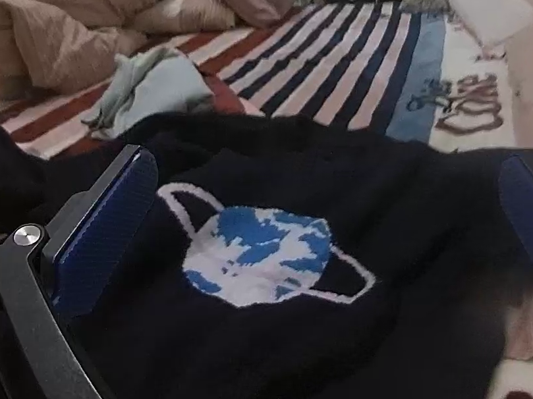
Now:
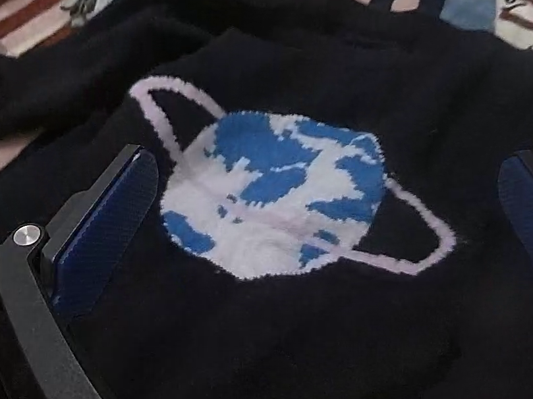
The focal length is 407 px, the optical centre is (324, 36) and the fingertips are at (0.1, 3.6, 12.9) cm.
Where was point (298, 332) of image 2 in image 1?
[274, 335]
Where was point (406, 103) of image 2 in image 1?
[351, 197]
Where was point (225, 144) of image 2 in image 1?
[225, 228]
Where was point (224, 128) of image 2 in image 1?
[223, 217]
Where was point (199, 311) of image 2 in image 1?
[209, 327]
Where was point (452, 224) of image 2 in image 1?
[376, 274]
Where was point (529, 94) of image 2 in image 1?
[443, 187]
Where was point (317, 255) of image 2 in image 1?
[286, 292]
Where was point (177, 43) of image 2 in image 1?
[185, 158]
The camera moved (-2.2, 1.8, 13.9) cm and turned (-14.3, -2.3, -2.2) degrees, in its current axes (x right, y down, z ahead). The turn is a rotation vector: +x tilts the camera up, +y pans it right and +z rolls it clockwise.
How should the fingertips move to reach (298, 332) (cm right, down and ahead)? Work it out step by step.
Match in image 1: (274, 335)
Lens distortion: too large to triangulate
Depth ≈ 15.1 cm
Right of the camera ≈ -1.2 cm
Down from the camera ≈ 13.7 cm
Offset = (right, down, depth) − fingertips = (-1.2, 13.7, 15.1) − (0.1, 3.6, 12.9) = (-1.3, 10.1, 2.2) cm
Between the fingers? no
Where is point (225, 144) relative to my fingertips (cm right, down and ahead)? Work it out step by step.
Match in image 1: (225, 228)
Lens distortion: too large to triangulate
Depth ≈ 27.0 cm
Right of the camera ≈ -6.9 cm
Down from the camera ≈ 7.5 cm
Offset = (right, down, depth) − fingertips = (-6.9, 7.5, 27.0) − (0.1, 3.6, 12.9) = (-7.0, 3.9, 14.1) cm
Between the fingers? no
